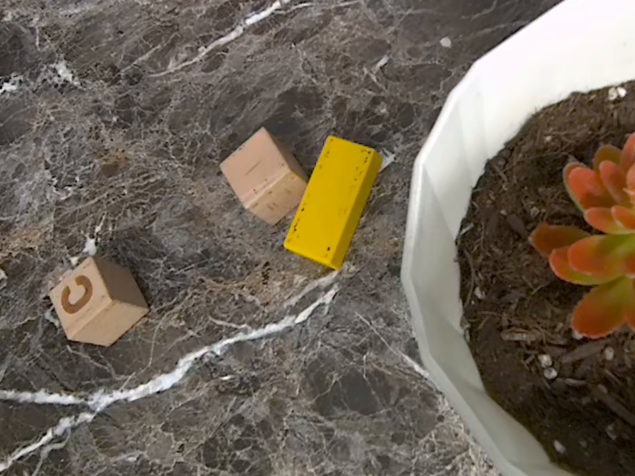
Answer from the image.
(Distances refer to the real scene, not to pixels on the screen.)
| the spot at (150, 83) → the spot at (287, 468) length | 23.1cm. |
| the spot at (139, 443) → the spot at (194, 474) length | 3.6cm. |
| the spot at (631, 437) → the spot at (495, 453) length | 5.6cm. |
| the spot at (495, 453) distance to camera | 14.6cm. |
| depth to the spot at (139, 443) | 33.8cm. |
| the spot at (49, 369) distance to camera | 37.5cm. |
